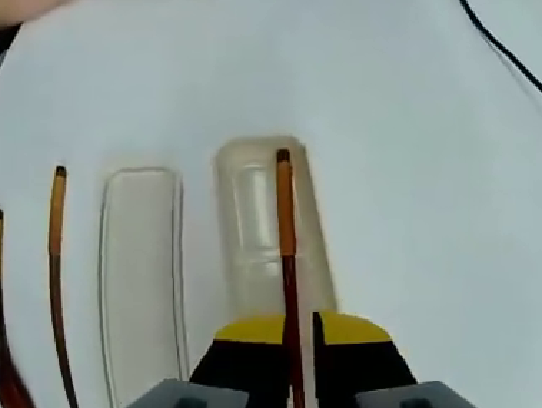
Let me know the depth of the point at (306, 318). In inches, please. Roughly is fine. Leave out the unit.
6
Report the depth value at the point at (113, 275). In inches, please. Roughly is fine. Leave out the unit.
6
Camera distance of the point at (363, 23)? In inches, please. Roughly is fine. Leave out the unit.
9
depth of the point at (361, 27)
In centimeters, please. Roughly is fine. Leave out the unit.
22
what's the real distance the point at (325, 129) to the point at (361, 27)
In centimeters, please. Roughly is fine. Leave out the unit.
12
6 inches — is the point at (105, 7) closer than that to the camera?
no
